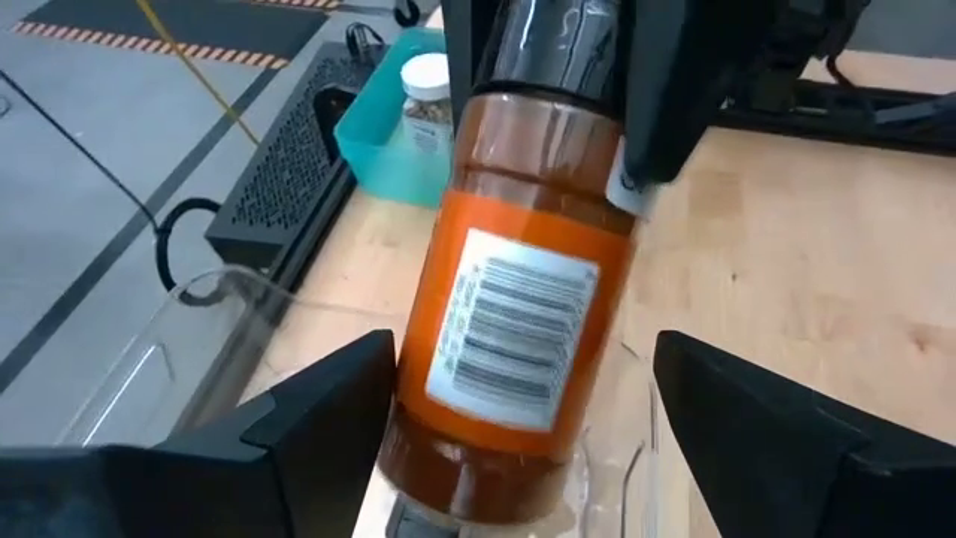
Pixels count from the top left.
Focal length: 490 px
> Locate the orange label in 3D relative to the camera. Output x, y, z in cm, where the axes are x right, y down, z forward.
(0.8, -0.1, 8.4)
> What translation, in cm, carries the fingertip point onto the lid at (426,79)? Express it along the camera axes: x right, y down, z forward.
(-5.1, -16.2, 24.8)
